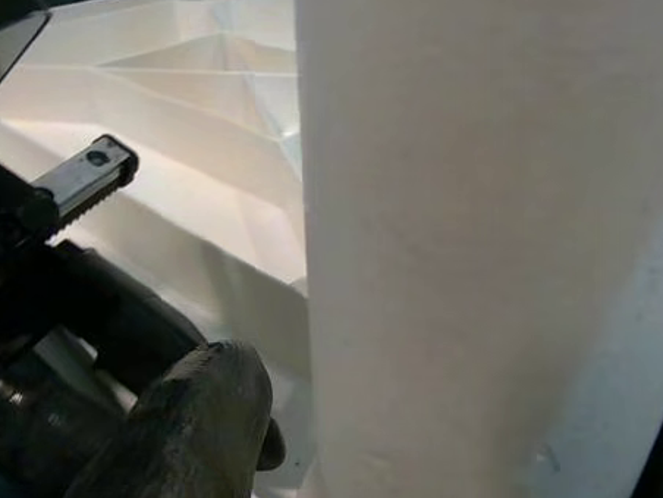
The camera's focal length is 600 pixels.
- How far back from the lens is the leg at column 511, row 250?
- Roughly 2.0 inches.
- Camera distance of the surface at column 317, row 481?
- Roughly 2.9 inches.
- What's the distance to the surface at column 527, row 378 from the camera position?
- Roughly 2.2 inches.
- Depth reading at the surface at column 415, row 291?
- Roughly 2.1 inches.
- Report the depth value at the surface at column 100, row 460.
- Roughly 2.5 inches.
